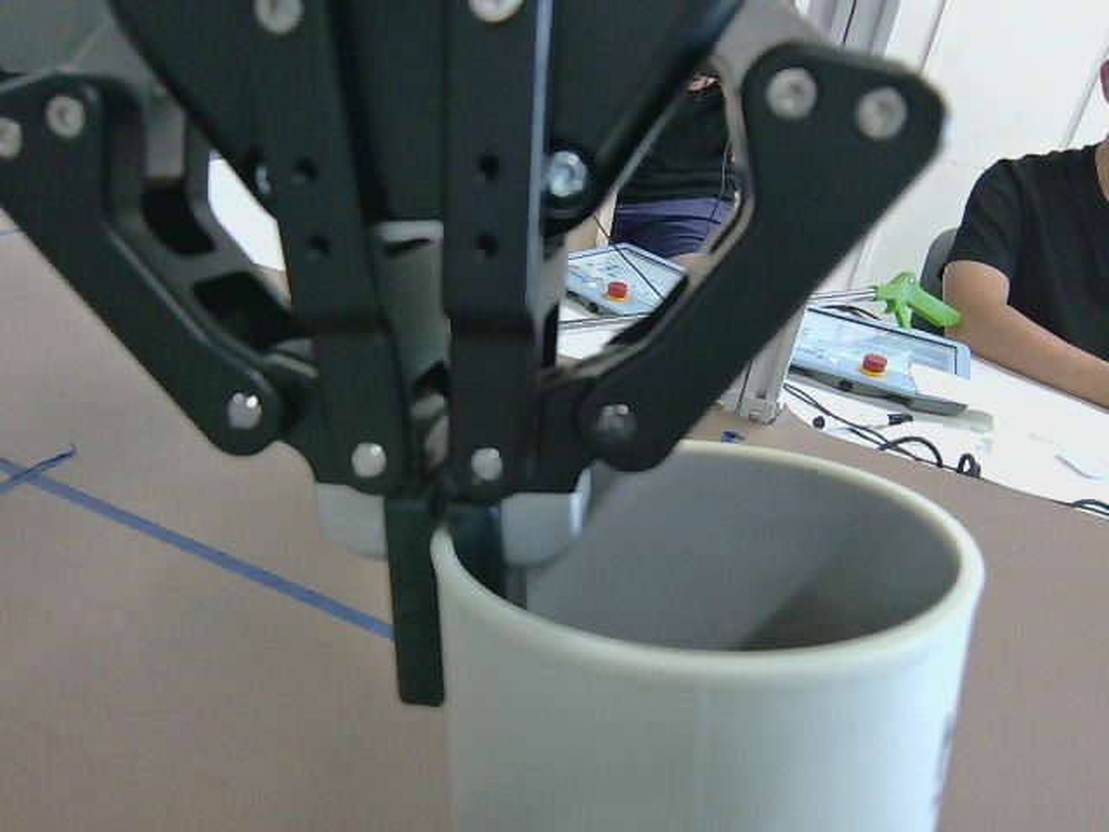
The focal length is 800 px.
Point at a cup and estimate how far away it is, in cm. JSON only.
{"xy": [693, 737], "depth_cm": 10.4}
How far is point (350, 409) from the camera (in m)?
0.125
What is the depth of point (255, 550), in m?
0.484
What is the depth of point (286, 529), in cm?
50.4
